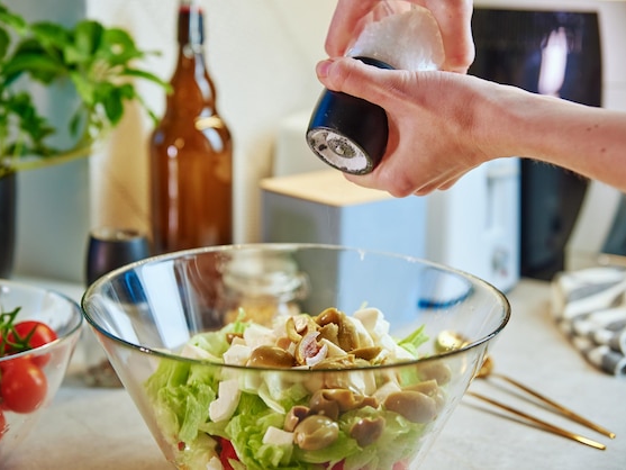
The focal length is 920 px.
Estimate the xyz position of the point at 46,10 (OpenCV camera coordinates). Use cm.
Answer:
(-40, -34, 137)

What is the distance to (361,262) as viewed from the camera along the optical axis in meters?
0.99

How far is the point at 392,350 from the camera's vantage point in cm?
81

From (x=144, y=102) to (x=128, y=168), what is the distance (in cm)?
19

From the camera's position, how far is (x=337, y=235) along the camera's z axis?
4.25ft

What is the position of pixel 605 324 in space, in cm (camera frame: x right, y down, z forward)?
(41, 13, 130)

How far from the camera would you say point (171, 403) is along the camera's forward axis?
73 centimetres

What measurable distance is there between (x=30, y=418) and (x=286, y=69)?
3.02 feet

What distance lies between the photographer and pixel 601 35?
1.56 metres

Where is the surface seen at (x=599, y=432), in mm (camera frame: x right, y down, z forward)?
(315, 217, 1013)

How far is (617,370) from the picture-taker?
1197 millimetres

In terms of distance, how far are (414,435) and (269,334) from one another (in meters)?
0.17

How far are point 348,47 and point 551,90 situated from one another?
0.81 m

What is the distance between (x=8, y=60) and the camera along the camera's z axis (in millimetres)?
1361

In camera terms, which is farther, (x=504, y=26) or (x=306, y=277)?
(x=504, y=26)

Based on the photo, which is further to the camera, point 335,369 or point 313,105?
point 313,105

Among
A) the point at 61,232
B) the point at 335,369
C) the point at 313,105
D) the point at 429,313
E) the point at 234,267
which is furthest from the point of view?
the point at 313,105

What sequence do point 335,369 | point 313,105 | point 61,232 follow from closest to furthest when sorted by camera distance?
point 335,369 → point 61,232 → point 313,105

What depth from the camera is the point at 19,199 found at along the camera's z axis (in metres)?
1.49

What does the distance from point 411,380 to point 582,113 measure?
232 millimetres

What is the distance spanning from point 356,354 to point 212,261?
274 millimetres

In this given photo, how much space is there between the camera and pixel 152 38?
4.61ft
